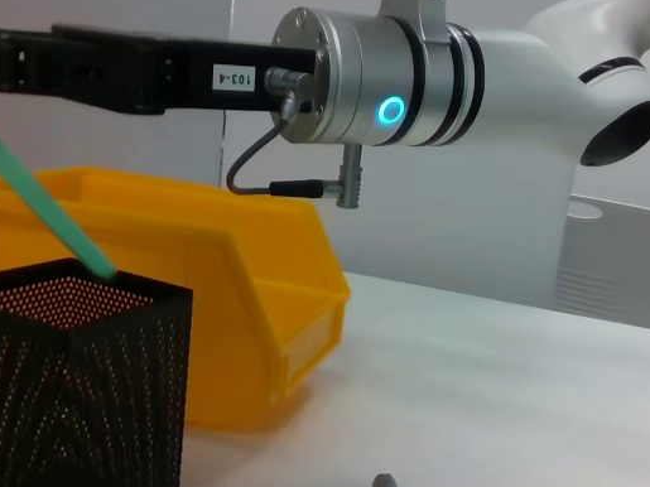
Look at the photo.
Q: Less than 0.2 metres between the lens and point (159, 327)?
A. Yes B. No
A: B. No
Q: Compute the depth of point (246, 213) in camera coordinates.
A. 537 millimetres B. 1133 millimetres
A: A. 537 millimetres
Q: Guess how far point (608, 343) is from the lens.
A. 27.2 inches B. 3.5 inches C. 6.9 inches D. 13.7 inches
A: A. 27.2 inches
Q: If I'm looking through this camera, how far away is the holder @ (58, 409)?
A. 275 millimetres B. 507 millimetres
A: A. 275 millimetres
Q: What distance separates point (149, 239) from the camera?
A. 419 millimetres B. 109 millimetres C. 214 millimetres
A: A. 419 millimetres
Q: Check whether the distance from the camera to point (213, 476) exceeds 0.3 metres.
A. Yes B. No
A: A. Yes
